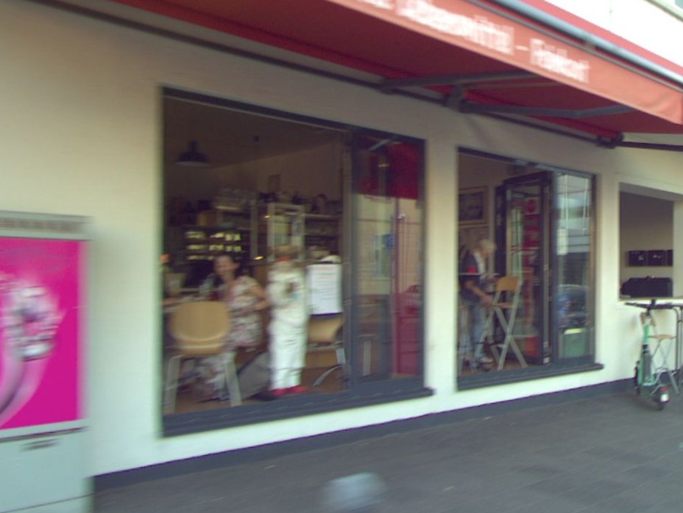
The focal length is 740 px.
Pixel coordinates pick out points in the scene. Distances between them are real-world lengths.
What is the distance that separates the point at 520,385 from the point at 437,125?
9.45ft

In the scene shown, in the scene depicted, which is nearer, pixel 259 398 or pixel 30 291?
pixel 30 291

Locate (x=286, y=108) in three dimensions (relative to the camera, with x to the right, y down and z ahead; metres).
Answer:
(-0.41, -1.15, 6.17)

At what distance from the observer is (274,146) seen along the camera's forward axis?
46.3 feet

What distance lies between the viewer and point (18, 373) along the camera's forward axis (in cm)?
441

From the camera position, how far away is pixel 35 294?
4.49 meters

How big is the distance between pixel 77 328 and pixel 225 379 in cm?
155

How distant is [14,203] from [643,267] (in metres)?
12.8

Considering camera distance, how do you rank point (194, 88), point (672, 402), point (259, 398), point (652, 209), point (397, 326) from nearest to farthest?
point (194, 88) → point (259, 398) → point (397, 326) → point (672, 402) → point (652, 209)

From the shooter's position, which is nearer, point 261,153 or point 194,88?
point 194,88

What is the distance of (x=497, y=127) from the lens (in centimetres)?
767

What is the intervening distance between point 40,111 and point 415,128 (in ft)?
10.4

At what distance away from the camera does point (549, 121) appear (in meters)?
8.22

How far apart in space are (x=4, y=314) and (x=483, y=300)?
574 cm

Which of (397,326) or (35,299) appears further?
(397,326)

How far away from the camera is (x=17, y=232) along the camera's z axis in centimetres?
444

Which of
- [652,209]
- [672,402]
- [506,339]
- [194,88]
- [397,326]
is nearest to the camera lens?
[194,88]

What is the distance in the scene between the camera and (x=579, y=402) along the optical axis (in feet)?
27.1

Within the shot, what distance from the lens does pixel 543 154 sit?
8107 mm

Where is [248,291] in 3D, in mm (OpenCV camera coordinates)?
(-801, 303, 6805)

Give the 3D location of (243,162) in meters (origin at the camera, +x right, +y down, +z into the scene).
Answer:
(-1.94, -1.85, 15.86)

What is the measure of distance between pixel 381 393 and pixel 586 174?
4.07 meters

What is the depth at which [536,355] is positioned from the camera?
28.0 ft
